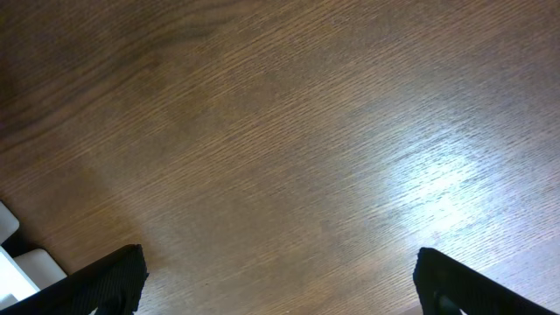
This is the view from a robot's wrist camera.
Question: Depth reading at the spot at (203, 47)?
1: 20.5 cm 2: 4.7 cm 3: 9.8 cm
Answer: 1

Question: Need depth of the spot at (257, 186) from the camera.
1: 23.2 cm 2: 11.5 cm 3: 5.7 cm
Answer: 1

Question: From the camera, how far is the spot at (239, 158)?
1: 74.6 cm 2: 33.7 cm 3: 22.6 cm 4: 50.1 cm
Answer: 3

